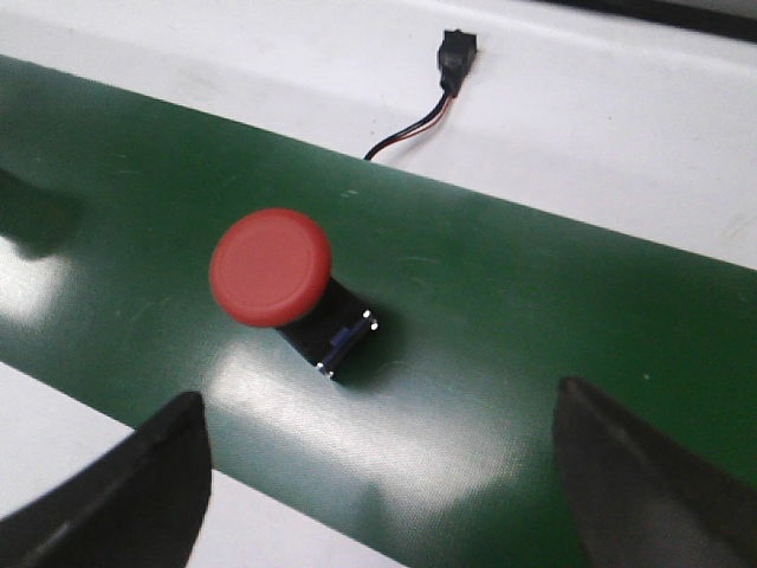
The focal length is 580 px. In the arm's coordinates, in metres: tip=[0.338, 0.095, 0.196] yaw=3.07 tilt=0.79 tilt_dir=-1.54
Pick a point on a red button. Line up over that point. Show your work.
Red button: at (272, 260)
Spot straight below the gripper: (420, 478)
Offset right in the picture ≈ -0.034 m
Offset up in the picture ≈ 0.051 m
Picture right, in the arm's axes = (cos(yaw), sin(yaw)) = (cos(3.07), sin(3.07)) = (-0.997, 0.072)
Picture up, in the arm's axes = (-sin(yaw), cos(yaw)) = (-0.072, -0.997)
Move = offset right × picture right + offset up × picture up = -0.034 × (-0.997, 0.072) + 0.051 × (-0.072, -0.997) = (0.030, -0.053) m
Target = tip + move = (0.338, 0.095) + (0.030, -0.053) = (0.368, 0.042) m
Distance to move = √(0.030² + (-0.053)²) = 0.061 m
Lined up before the move (within 0.02 m)? 0.061 ≥ 0.02, so no
